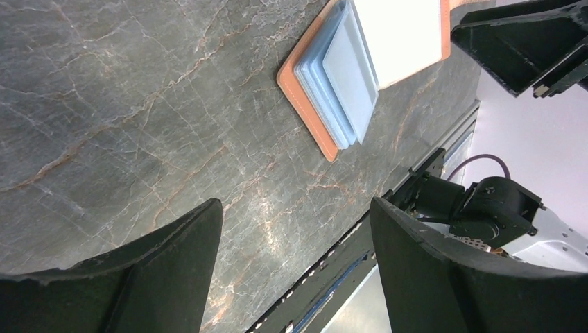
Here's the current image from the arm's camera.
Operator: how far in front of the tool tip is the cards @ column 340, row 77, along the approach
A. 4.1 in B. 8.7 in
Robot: A
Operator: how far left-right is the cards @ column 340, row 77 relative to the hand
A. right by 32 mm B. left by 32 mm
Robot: A
